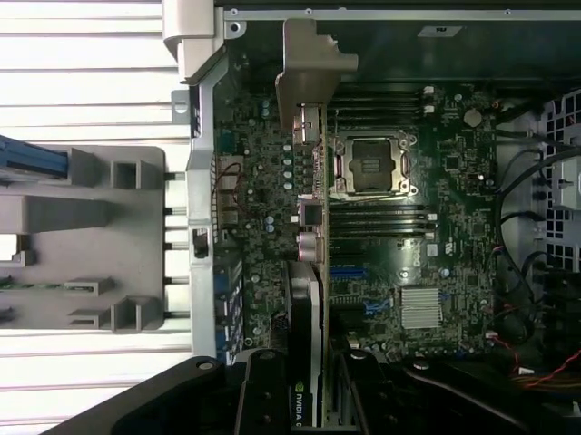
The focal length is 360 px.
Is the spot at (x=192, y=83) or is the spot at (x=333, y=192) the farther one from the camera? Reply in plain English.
It's the spot at (x=333, y=192).

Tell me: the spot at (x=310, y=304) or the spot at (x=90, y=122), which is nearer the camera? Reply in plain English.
It's the spot at (x=310, y=304).

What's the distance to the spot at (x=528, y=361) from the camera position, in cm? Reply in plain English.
37.5 cm from the camera.

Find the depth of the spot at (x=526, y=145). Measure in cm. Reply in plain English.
41.2 cm from the camera.

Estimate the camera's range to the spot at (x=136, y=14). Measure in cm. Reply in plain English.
Its depth is about 39.7 cm.

